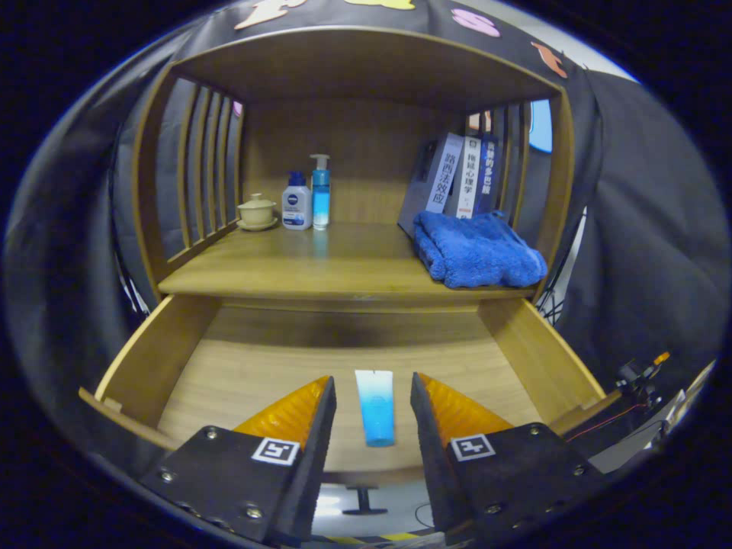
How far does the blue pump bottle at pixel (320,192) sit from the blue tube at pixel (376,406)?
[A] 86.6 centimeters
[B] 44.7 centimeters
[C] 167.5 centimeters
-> [B]
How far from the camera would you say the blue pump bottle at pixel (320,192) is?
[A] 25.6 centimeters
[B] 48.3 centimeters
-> [B]
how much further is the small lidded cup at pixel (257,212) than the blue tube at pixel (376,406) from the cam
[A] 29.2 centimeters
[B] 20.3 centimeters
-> [B]
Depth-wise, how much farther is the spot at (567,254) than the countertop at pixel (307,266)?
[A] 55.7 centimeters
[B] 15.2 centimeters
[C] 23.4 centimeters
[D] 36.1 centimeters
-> [A]
